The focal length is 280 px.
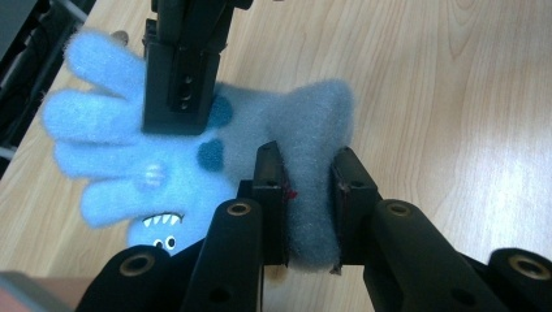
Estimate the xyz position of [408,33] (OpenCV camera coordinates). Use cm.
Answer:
(11.1, -10.4, 23.6)

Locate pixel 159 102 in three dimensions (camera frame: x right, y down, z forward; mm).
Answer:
(-42, -20, 102)

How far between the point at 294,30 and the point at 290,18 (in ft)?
0.052

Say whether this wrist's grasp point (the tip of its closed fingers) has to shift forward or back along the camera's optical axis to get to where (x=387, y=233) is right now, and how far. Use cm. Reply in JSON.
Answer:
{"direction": "back", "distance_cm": 5.2}

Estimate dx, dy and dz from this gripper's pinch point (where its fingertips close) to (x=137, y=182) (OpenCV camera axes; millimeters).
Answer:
(-68, 4, 4)

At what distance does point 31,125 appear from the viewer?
1.223 ft

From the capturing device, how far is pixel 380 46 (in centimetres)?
24.0

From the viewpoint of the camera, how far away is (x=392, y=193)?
0.660 feet

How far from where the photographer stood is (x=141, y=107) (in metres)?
0.115

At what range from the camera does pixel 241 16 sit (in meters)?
0.307

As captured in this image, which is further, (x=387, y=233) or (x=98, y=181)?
(x=98, y=181)

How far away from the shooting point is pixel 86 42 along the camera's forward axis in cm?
10.3

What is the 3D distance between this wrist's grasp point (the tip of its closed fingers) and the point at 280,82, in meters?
0.167

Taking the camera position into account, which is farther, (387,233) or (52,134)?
(52,134)

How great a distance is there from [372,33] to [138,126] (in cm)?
21.6

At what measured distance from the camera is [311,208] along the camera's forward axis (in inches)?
2.95

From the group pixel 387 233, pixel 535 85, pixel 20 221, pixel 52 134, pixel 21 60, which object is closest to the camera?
pixel 387 233

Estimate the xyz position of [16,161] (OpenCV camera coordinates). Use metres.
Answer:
(-0.333, 0.007, 0.359)

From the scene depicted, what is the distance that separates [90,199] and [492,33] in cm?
28.5

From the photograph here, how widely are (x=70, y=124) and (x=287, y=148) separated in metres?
0.087

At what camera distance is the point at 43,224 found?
12.07 inches

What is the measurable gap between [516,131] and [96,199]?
24.9 cm

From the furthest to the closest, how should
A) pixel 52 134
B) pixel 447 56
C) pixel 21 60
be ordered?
1. pixel 21 60
2. pixel 447 56
3. pixel 52 134

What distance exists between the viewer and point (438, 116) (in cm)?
20.8

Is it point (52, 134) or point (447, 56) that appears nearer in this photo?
point (52, 134)

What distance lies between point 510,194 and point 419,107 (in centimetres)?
8.2

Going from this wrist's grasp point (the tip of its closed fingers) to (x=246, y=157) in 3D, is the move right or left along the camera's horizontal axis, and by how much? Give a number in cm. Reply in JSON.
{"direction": "left", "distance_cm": 2.0}
